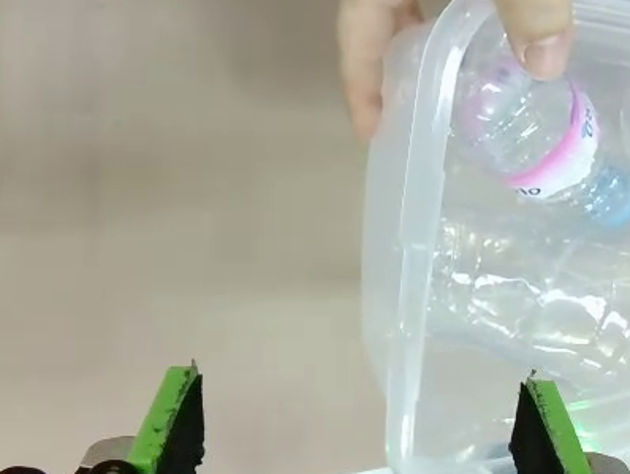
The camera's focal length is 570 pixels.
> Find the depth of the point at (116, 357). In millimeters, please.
417 millimeters
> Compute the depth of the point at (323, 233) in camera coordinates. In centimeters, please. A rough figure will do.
43 centimeters
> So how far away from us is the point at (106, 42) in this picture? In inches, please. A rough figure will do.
13 inches
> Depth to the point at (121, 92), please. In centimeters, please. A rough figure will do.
35 centimeters
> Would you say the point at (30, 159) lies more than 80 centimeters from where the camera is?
Nope
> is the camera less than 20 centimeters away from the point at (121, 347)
Nope
